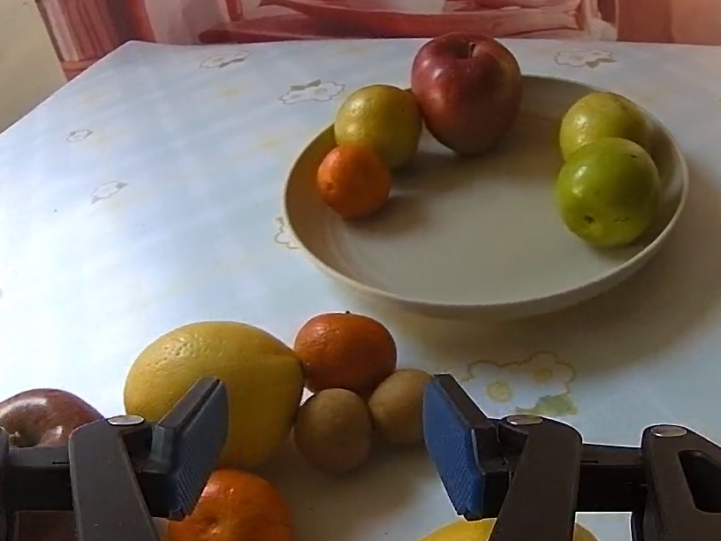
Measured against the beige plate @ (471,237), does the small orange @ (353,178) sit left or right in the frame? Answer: Left.
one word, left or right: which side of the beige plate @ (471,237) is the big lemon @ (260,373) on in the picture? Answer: Left.
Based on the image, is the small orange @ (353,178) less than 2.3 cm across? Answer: No.
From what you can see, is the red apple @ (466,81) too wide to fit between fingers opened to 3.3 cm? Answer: Yes.
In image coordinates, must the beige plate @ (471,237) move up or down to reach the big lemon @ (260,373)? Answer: Down.
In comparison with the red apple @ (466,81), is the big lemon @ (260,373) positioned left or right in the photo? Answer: Left.
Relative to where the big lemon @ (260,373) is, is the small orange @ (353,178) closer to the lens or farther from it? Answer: Farther.
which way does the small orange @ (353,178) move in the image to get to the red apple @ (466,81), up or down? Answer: Up.
